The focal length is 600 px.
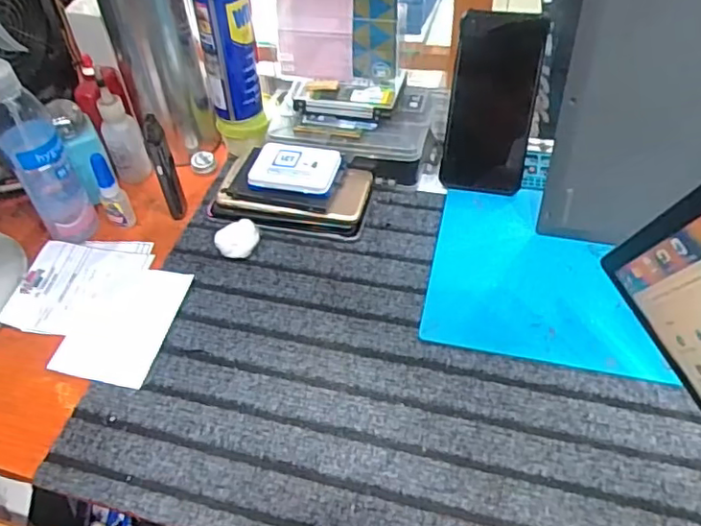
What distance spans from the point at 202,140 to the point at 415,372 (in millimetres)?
366

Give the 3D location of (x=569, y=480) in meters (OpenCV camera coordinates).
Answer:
(0.145, 0.145, 0.410)

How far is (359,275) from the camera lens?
21.17 inches

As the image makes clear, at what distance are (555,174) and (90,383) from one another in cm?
42.5

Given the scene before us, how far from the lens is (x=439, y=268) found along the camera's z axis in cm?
53.5

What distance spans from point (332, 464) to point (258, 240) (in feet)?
0.735

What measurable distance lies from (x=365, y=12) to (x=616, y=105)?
0.232 metres

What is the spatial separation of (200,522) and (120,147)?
0.388 m

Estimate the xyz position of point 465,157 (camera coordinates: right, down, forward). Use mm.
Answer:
(111, -102, 589)

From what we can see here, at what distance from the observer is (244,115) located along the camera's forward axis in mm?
628

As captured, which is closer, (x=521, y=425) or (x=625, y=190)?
(x=521, y=425)

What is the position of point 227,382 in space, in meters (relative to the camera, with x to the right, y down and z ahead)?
(-0.098, 0.095, 0.471)

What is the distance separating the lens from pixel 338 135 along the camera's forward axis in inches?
23.09

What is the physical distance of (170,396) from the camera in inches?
18.20

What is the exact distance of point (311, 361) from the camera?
47.9 centimetres

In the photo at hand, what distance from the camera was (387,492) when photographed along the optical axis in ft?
1.335

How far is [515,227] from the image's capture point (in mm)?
566

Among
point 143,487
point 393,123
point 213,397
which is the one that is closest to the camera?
point 143,487

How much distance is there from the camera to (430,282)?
52.5cm

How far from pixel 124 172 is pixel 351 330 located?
31.7 centimetres

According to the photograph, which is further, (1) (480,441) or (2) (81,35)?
(2) (81,35)

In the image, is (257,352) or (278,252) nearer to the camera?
(257,352)

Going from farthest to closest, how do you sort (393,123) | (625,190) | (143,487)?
(393,123) → (625,190) → (143,487)
